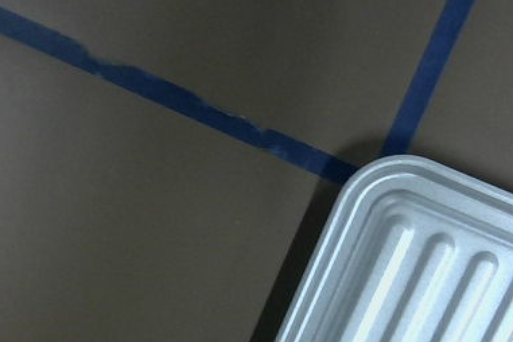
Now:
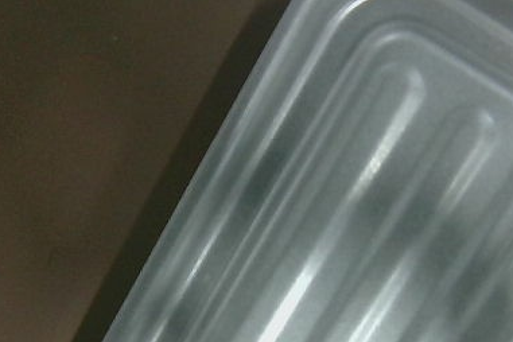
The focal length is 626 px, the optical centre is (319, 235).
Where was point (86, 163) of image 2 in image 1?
[226, 290]
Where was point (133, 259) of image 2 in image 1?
[258, 340]
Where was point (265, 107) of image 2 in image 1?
[327, 249]
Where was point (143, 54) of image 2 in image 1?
[253, 227]
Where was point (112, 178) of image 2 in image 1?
[242, 297]
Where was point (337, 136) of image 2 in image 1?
[368, 258]
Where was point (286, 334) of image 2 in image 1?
out of view
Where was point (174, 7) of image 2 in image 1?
[268, 199]
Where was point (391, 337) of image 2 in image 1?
out of view
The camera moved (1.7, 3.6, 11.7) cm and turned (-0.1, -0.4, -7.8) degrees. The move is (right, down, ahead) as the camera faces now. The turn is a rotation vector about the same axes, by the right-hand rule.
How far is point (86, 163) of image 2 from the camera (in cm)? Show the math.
In image 1: (226, 290)
Lens distortion: small
Without the rotation = (226, 290) rotated by (0.1, 0.4, 7.8) degrees = (224, 276)
Parallax in x = 224 - 86 = 138 px
Pixels from centre = 224 - 319 = -95 px
Depth = (focal length * move right - pixels from centre * move ahead) / parallax = (626 * 1.7 - (-95) * 11.7) / 138 = (1064.2 - (-1111.5)) / 138 = 2175.7 / 138 = 15.8 cm
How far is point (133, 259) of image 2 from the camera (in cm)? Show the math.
In image 1: (258, 340)
Lens distortion: small
Without the rotation = (258, 340) rotated by (0.1, 0.4, 7.8) degrees = (249, 330)
Parallax in x = 249 - 133 = 116 px
Pixels from centre = 249 - 319 = -70 px
Depth = (focal length * move right - pixels from centre * move ahead) / parallax = (626 * 1.7 - (-70) * 11.7) / 116 = (1064.2 - (-819)) / 116 = 1883.2 / 116 = 16.2 cm
